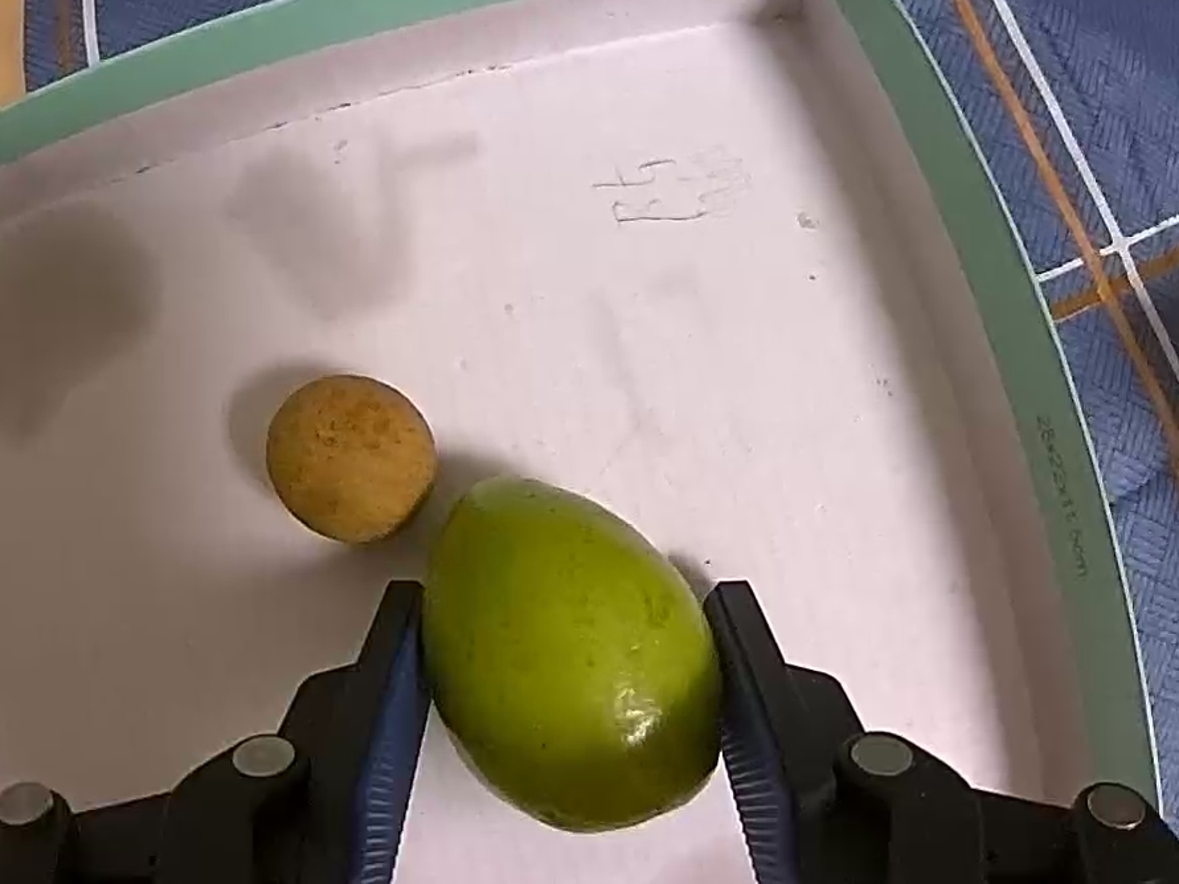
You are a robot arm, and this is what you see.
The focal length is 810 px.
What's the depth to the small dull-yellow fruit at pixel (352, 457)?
~11.4 centimeters
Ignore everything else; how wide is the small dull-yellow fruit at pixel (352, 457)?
~2.6 centimeters
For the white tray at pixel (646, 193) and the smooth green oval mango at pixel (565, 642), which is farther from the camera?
the white tray
